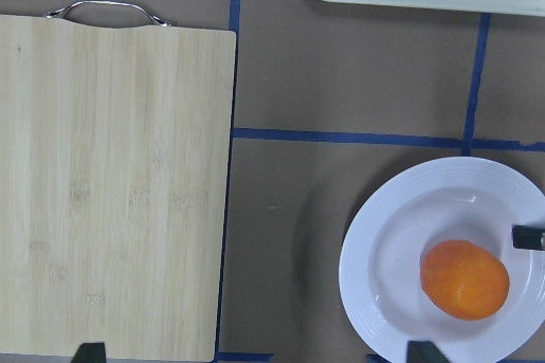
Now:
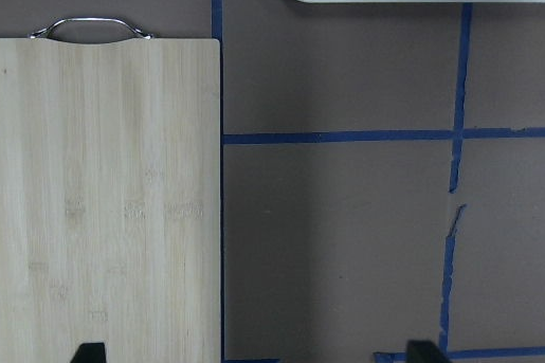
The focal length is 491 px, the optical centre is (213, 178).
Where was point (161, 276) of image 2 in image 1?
[161, 264]
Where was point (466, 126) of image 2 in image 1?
[475, 136]
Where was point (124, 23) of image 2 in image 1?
[141, 9]
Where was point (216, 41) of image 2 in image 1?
[233, 33]
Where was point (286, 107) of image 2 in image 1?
[297, 104]
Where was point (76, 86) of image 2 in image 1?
[90, 68]
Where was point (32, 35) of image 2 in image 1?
[48, 14]
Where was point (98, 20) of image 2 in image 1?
[116, 4]
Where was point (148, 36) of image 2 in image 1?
[165, 24]
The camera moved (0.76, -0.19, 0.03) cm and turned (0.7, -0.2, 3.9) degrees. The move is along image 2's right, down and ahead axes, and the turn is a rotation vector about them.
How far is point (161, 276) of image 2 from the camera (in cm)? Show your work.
Match in image 1: (161, 264)
Lens distortion: small
With the camera's turn undone = (161, 264) rotated by (-0.7, 0.2, -3.9) degrees = (169, 273)
Disparity in x = 169 - 161 = 8 px, too small to triangulate
Depth ≈ 48.9 cm
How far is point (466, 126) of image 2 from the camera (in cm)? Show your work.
Match in image 1: (475, 136)
Lens distortion: small
With the camera's turn undone = (475, 136) rotated by (-0.7, 0.2, -3.9) degrees = (474, 124)
Disparity in x = 474 - 466 = 8 px, too small to triangulate
Depth ≈ 48.9 cm
